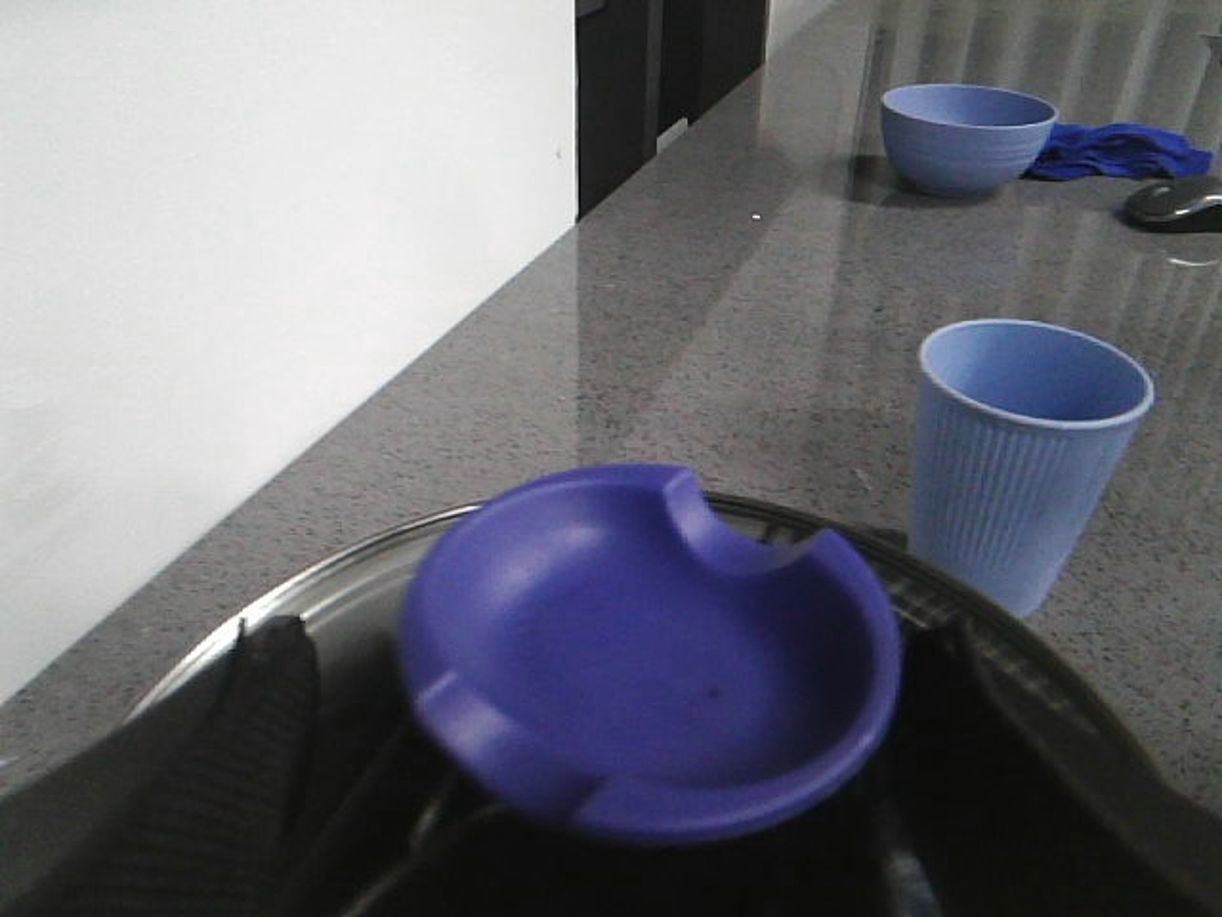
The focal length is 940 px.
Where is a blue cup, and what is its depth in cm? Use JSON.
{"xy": [1054, 430], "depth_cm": 32.3}
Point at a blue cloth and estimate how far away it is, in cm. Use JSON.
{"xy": [1121, 151], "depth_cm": 87.9}
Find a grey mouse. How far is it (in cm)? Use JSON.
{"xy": [1180, 205], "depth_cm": 75.0}
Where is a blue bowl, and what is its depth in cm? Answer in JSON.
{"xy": [957, 138], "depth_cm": 76.4}
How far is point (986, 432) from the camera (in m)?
0.34
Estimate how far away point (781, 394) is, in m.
0.54
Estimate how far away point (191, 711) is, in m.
0.09
